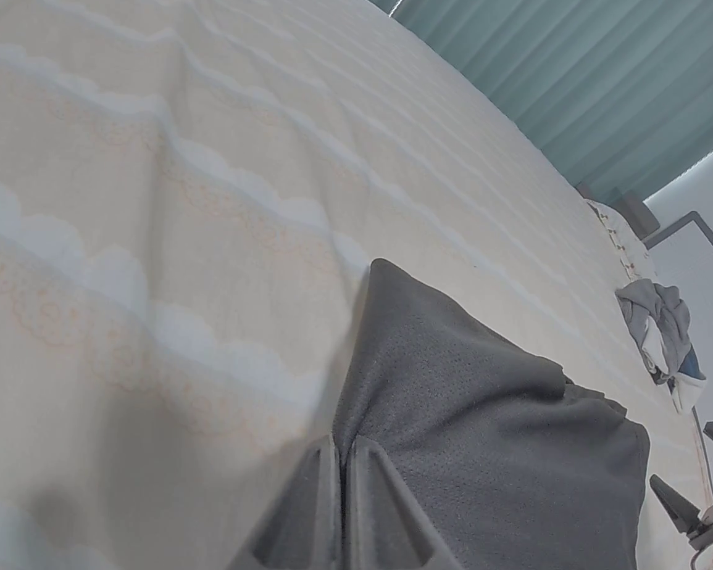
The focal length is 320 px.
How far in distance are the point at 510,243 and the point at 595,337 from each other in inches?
7.55

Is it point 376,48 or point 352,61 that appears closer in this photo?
point 352,61

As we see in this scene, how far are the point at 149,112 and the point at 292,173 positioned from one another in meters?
0.08

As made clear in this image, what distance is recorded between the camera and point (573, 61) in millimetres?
1111

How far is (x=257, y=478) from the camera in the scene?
83mm

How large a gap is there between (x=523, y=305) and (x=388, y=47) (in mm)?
523

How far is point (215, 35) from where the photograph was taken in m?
0.19

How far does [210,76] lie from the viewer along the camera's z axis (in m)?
0.16

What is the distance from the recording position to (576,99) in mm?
1235

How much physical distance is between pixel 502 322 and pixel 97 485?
9.34 inches

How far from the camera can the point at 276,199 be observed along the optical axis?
146 millimetres

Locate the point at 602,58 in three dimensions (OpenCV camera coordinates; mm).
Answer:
(1147, -1031, 1058)

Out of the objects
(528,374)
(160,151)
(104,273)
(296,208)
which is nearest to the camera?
(104,273)

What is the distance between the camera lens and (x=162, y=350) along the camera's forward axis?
86 millimetres

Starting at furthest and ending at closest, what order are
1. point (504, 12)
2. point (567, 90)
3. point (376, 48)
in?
1. point (567, 90)
2. point (504, 12)
3. point (376, 48)

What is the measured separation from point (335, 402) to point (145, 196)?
0.343 feet

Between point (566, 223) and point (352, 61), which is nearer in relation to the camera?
point (352, 61)

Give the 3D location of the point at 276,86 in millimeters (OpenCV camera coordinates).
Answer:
(-56, -141, 199)

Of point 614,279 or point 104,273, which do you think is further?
point 614,279

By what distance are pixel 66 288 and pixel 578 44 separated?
1819 millimetres

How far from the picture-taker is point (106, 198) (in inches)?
3.63

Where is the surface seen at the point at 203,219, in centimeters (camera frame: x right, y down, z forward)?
(-6.0, -2.6, 11.7)

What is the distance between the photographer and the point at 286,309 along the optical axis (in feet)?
0.40
